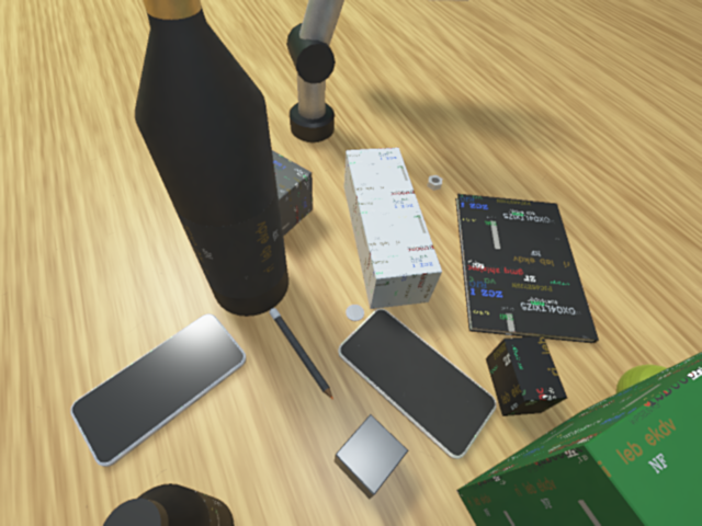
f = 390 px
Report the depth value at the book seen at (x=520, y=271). I'd say 485 millimetres.
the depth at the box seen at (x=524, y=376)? Roughly 361 millimetres.
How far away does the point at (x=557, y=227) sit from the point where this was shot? About 530 millimetres.
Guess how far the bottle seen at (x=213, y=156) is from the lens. About 257 millimetres from the camera.
